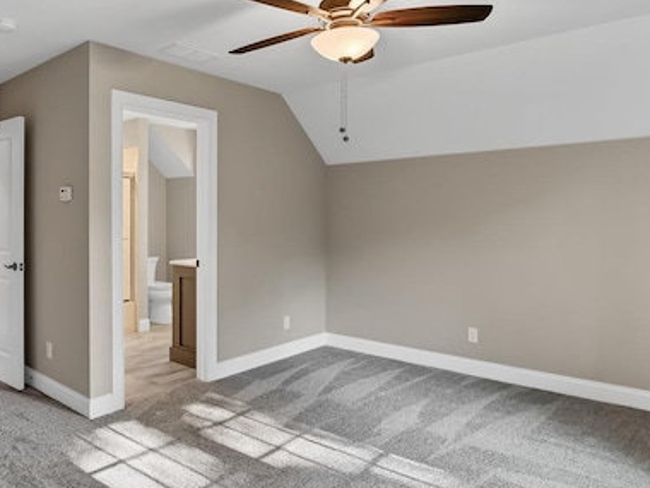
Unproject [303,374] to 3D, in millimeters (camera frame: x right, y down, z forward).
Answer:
(-211, 1112, 4581)

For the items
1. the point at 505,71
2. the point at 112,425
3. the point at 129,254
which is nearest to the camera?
the point at 112,425

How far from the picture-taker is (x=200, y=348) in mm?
4270

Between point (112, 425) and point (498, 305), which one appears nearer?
point (112, 425)

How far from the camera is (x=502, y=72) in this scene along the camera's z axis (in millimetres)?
3976

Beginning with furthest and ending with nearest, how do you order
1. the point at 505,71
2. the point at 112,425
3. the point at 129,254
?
the point at 129,254, the point at 505,71, the point at 112,425

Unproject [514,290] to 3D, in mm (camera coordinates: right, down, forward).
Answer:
(1513, 366, 4583)

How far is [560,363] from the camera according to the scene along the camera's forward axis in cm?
440

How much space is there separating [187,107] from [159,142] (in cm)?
255

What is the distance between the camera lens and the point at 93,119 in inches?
130

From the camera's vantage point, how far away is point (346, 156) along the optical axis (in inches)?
210

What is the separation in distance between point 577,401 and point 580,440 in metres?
0.77

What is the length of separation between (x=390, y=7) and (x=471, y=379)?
3.08 meters

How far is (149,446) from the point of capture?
9.98 ft

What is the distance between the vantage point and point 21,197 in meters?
3.74

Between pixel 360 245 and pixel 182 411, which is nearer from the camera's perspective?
pixel 182 411

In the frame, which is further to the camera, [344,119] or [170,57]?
[344,119]

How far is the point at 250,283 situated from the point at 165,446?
6.02 feet

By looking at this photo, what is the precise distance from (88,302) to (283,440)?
156 centimetres

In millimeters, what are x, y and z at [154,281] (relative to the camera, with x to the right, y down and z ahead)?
(-2274, 499, 6701)

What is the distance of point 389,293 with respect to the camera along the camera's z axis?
519 centimetres

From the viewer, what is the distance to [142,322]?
591 centimetres

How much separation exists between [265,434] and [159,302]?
3365 mm
